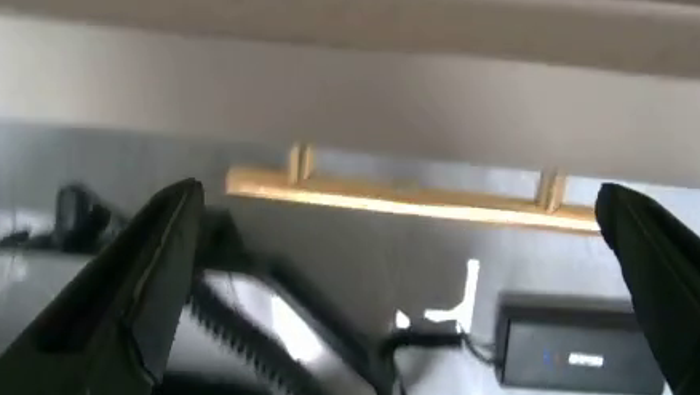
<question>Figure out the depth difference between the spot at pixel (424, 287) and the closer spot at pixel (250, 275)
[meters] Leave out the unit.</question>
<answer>0.217</answer>
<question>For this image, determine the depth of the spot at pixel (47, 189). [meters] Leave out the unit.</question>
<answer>0.682</answer>
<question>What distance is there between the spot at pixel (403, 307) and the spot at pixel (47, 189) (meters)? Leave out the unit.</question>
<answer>0.486</answer>
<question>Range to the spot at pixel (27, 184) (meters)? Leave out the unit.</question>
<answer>0.685</answer>
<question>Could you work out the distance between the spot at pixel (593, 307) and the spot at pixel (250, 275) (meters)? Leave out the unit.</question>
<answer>0.435</answer>
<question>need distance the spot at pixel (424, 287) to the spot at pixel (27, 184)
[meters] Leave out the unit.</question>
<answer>0.530</answer>
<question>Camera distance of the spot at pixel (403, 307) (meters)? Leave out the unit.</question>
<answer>0.662</answer>
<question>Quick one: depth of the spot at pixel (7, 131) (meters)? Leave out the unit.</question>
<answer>0.679</answer>
